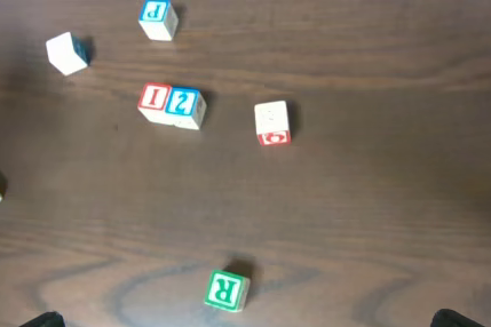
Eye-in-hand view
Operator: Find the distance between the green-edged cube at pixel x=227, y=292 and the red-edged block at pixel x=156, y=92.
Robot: Around 21.2 centimeters, point to point.
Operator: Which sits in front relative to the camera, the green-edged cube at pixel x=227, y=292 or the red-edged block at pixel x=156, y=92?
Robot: The green-edged cube, I think.
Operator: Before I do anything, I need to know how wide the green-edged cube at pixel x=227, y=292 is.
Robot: roughly 3.2 centimeters
